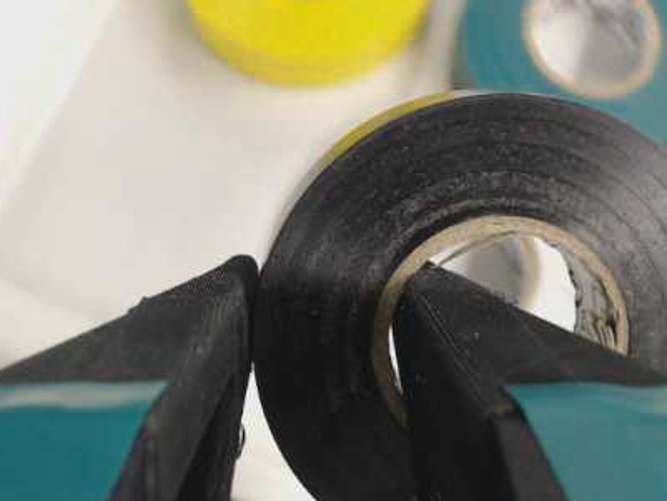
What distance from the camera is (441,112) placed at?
141 millimetres

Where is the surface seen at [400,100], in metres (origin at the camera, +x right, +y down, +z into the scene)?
(0.019, -0.043, 0.302)

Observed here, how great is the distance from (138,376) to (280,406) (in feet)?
0.140

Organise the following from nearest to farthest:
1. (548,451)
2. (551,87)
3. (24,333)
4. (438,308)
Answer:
1. (548,451)
2. (438,308)
3. (24,333)
4. (551,87)

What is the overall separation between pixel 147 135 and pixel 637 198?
18.2 cm

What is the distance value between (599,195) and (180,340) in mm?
61

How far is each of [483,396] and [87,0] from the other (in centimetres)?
23.7

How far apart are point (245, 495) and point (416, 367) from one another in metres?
0.114

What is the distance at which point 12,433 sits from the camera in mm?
89

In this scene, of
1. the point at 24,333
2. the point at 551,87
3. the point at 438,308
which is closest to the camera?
the point at 438,308

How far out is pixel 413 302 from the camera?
0.135m

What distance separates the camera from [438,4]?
0.311m

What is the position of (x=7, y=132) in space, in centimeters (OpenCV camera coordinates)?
(-9.0, -3.3, 28.9)

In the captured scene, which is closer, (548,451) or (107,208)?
(548,451)

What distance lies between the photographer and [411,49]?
1.005 feet

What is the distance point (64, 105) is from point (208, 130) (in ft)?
0.138

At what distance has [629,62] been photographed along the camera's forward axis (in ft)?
0.971

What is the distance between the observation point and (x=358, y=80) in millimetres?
303

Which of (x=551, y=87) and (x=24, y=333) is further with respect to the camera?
(x=551, y=87)

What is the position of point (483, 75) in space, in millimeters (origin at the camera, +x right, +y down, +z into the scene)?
(40, -46, 283)

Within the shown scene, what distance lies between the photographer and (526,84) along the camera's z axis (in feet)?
0.928

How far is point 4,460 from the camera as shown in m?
0.086

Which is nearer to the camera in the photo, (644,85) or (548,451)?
(548,451)
